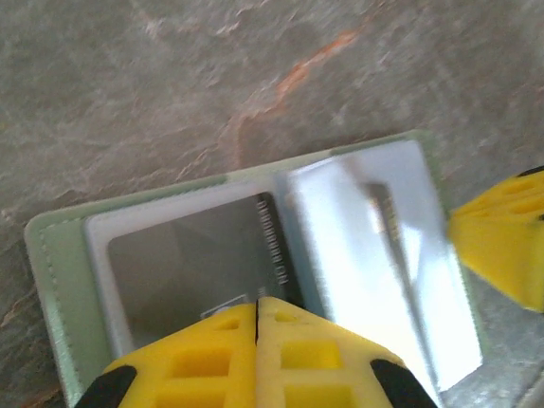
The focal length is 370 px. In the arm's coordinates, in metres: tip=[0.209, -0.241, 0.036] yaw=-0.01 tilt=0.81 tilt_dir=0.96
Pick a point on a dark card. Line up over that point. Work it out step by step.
Dark card: at (197, 256)
Spot straight below the gripper: (230, 309)
Gap right in the image: about -0.010 m
Gap up in the image: about 0.016 m
Image right, in the arm's axes = (cos(yaw), sin(yaw)) = (cos(-0.01), sin(-0.01)) = (1.000, -0.010)
Image up, in the arm's axes = (-sin(yaw), cos(yaw)) = (0.010, 1.000)
Move = gap right * image right + gap up * image up = -0.010 * (1.000, -0.010) + 0.016 * (0.010, 1.000) = (-0.010, 0.016) m
Goal = tip + move = (0.209, -0.241) + (-0.010, 0.016) = (0.199, -0.225) m
Distance to move = sqrt((-0.010)^2 + 0.016^2) = 0.019 m
Lined up before moving (within 0.02 m)? 0.019 < 0.02, so yes
